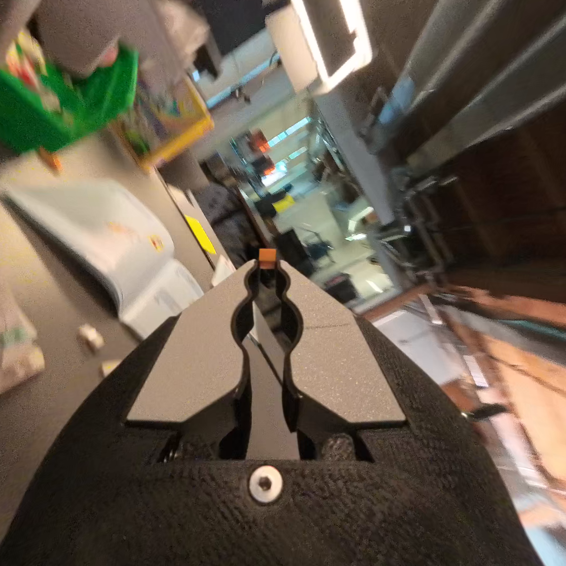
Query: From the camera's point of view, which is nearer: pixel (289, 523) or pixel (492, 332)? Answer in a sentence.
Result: Pretty sure it's pixel (289, 523).
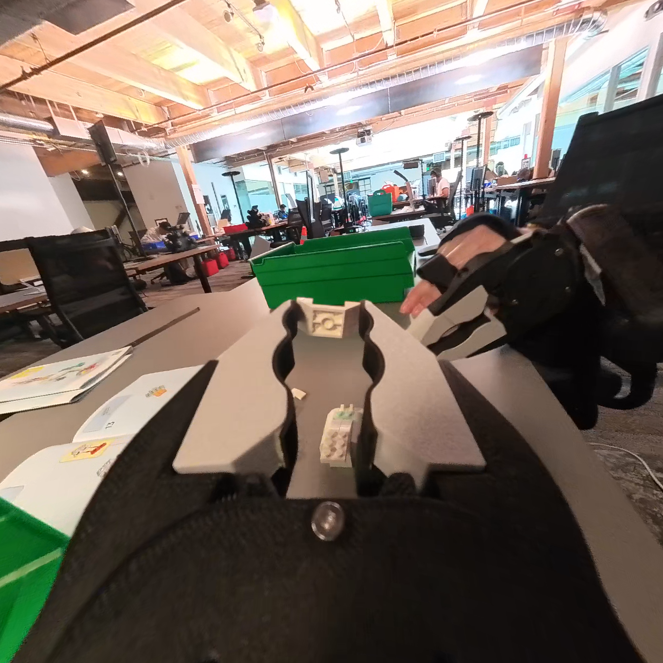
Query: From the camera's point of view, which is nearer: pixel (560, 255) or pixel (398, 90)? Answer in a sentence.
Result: Pretty sure it's pixel (560, 255).
